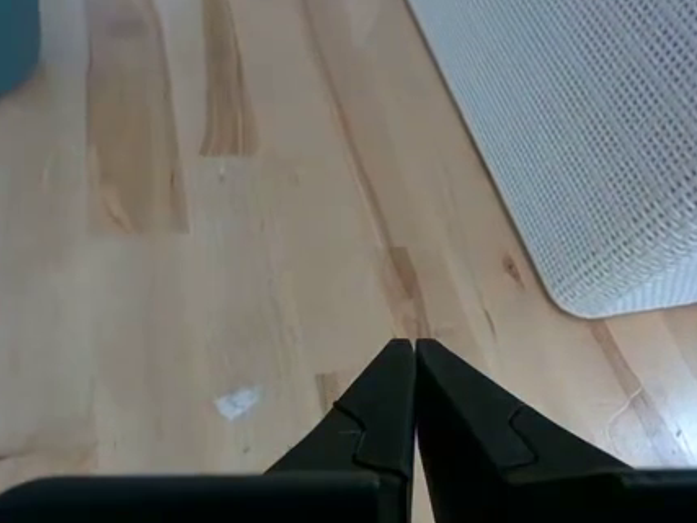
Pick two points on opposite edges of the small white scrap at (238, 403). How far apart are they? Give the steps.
Actual size ≈ 1.8 cm
Opposite edges: (220, 411), (260, 394)
Size in pixels = sqrt((260 - 220)^2 + (411 - 394)^2) = 43 px
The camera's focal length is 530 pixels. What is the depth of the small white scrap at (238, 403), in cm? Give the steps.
Depth = focal length * actual size / size in pixels = 530 * 1.8 / 43 = 22.2 cm
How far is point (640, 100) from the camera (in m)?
0.222
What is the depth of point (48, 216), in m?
0.236
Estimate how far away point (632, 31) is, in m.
0.223
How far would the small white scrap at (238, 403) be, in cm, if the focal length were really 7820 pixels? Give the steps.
Depth = focal length * actual size / size in pixels = 7820 * 1.8 / 43 = 327.3 cm
